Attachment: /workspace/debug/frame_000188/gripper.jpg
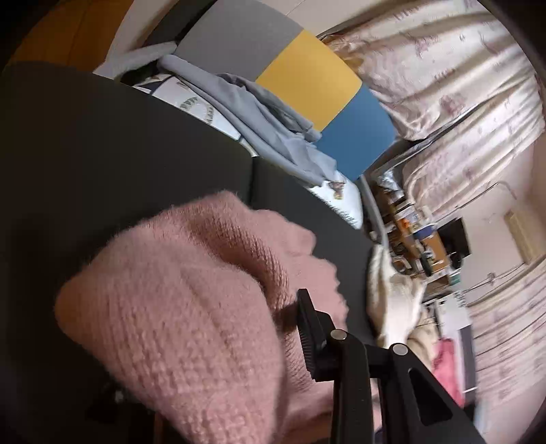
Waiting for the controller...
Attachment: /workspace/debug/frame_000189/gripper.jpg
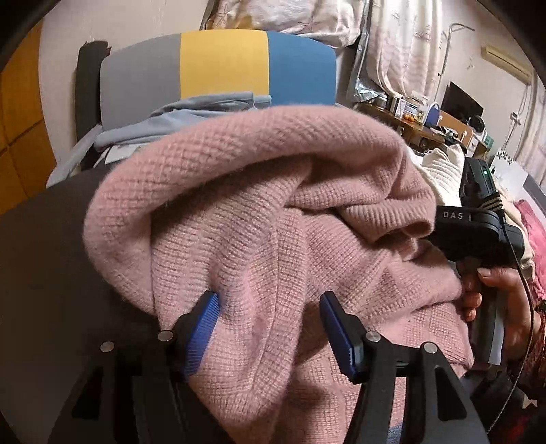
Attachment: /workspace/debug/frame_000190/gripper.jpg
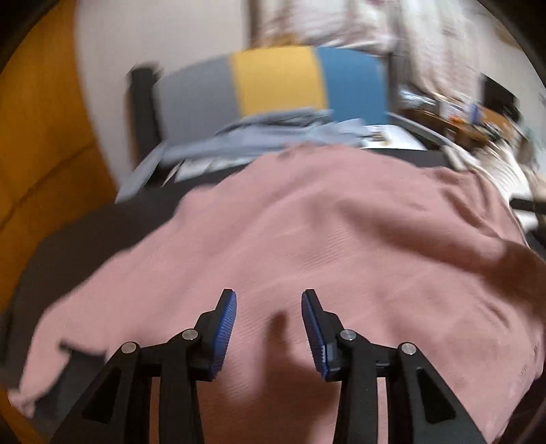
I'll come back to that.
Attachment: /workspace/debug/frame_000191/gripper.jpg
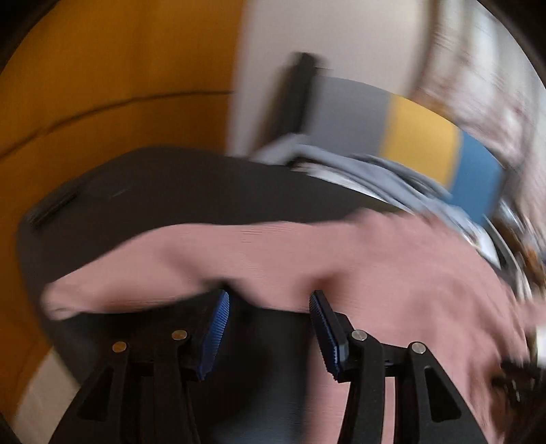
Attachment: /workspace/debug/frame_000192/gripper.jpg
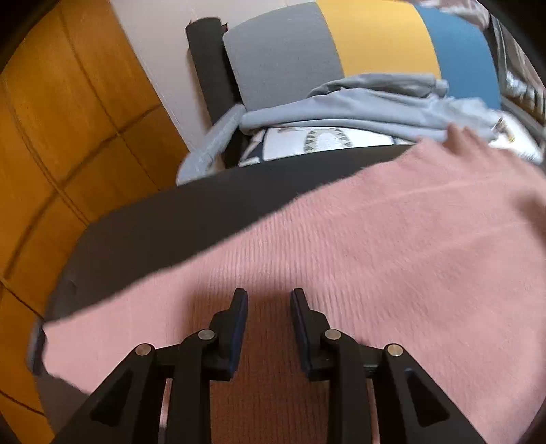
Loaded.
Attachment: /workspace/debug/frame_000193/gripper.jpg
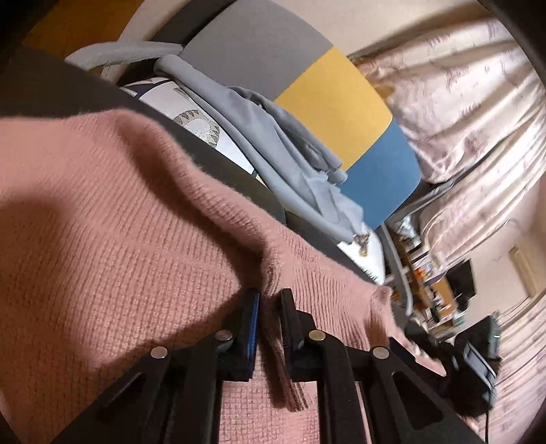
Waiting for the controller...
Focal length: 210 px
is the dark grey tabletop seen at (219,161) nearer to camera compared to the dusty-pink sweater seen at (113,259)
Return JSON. {"result": false}
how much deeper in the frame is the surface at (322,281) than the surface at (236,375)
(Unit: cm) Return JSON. {"result_cm": 10}
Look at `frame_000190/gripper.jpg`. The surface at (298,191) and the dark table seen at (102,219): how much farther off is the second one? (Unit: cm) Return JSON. {"result_cm": 11}
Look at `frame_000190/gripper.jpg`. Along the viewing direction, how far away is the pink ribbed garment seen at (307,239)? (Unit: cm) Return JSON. {"result_cm": 21}
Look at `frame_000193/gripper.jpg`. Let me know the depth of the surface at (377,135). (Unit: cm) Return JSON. {"result_cm": 67}
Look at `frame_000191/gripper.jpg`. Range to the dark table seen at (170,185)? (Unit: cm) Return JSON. {"result_cm": 37}
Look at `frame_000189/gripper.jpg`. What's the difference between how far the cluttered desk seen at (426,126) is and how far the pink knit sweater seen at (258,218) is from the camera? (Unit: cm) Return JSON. {"result_cm": 104}
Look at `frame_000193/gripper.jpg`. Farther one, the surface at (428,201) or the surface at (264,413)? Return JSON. {"result": "surface at (428,201)"}
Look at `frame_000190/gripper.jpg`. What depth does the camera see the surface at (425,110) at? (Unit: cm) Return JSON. {"result_cm": 90}
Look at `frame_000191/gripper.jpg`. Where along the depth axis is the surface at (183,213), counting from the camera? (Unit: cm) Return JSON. {"result_cm": 31}
